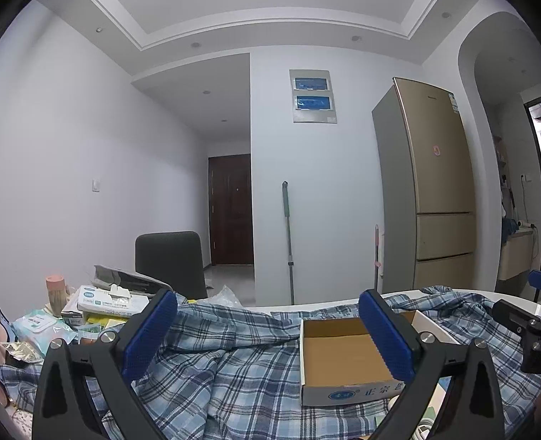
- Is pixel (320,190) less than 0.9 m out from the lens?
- no
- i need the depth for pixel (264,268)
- 1.50 m
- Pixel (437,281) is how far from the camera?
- 0.95 m
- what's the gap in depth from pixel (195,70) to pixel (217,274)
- 1.84 m
